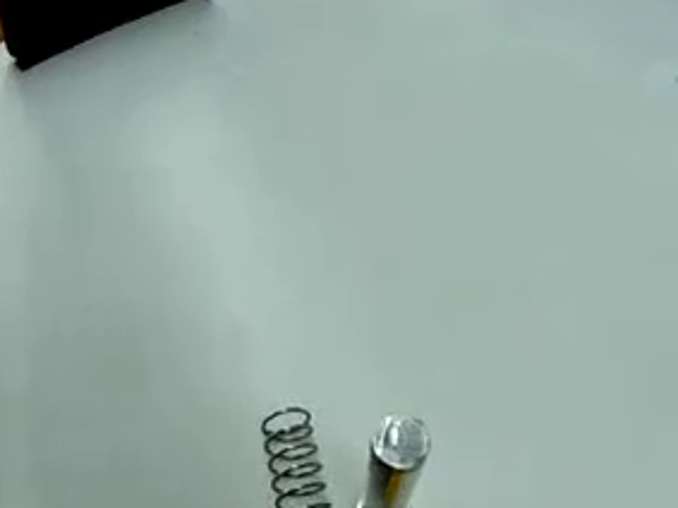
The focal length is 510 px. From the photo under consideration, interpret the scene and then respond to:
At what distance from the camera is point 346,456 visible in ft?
0.479

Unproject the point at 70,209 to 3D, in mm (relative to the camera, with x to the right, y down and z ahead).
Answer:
(-140, -26, 239)

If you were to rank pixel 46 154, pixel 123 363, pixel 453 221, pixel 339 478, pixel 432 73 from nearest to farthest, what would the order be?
1. pixel 339 478
2. pixel 123 363
3. pixel 453 221
4. pixel 46 154
5. pixel 432 73

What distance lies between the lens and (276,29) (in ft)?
1.295

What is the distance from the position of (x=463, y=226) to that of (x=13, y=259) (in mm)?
217

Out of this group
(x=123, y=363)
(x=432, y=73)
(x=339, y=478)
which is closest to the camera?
(x=339, y=478)

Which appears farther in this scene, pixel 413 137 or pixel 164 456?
pixel 413 137

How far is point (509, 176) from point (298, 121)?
12.1cm

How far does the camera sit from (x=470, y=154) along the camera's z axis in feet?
0.840

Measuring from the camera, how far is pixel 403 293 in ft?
0.628

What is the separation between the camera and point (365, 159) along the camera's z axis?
25.4 centimetres

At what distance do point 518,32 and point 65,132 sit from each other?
36.8cm

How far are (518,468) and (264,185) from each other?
16.9cm

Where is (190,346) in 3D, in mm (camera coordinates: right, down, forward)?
(-54, 33, 176)

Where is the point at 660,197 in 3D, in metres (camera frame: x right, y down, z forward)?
(0.174, -0.034, 0.233)

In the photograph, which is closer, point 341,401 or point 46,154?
point 341,401

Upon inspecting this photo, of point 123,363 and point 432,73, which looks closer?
point 123,363

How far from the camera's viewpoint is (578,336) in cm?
17.4

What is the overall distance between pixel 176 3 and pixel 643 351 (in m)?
0.537

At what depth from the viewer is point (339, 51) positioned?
35.5cm

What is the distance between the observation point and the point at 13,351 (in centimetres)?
17.5

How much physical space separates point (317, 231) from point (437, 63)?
0.191 m

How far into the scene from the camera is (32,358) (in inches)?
6.81
